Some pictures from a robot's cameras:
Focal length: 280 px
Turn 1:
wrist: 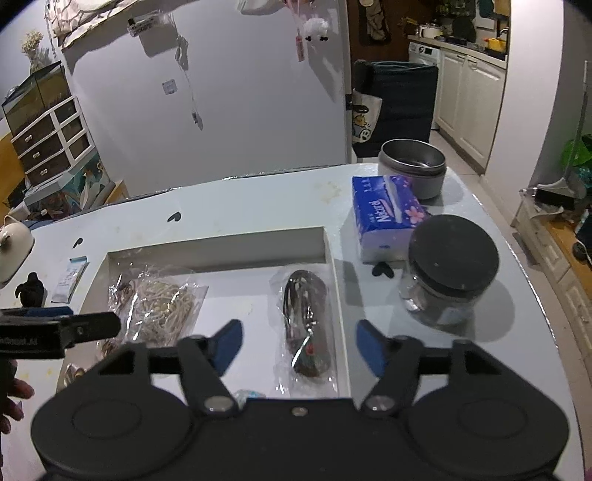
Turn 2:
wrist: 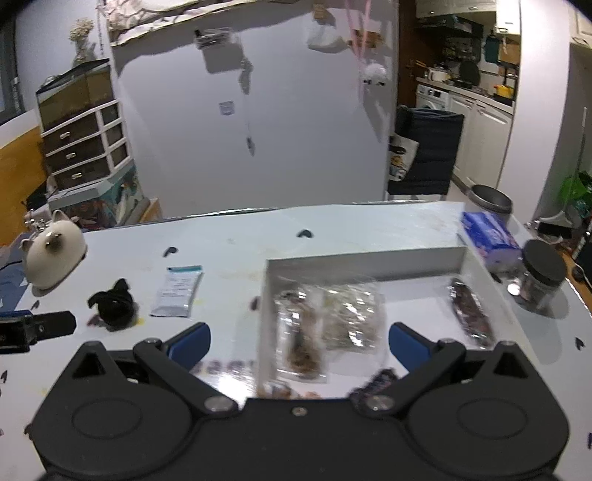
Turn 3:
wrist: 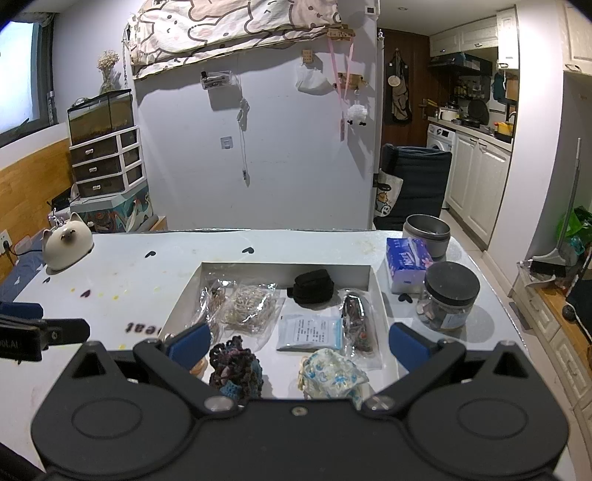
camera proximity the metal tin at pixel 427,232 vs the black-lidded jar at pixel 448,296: black-lidded jar
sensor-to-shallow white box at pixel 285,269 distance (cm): 49.2
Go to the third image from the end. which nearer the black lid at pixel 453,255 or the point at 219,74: black lid at pixel 453,255
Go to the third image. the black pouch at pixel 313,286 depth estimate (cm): 45.3
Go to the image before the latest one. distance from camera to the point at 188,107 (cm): 92.0
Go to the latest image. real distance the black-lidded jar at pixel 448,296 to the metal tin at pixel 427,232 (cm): 21.7
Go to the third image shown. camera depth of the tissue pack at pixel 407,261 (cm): 46.9
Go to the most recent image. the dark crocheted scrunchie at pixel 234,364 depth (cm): 30.1
